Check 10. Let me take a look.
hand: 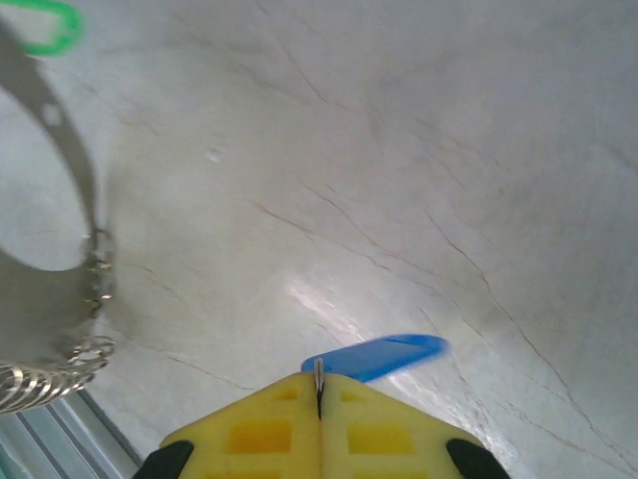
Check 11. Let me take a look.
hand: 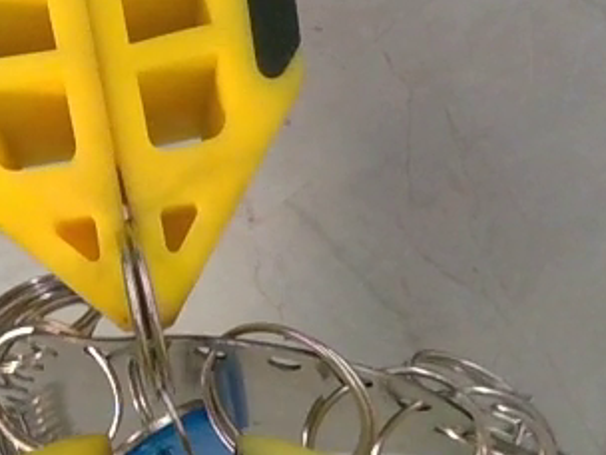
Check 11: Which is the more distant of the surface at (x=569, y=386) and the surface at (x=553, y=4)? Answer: The surface at (x=553, y=4), by depth.
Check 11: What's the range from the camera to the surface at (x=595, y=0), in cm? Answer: Looks like 41.7 centimeters.
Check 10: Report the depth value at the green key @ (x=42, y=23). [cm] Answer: The camera is 22.6 centimeters from the green key @ (x=42, y=23).
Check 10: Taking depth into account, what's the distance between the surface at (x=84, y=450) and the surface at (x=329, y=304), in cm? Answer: 19.3 centimeters or so.
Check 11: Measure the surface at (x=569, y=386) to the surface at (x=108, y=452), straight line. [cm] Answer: Best guess: 24.8 centimeters.
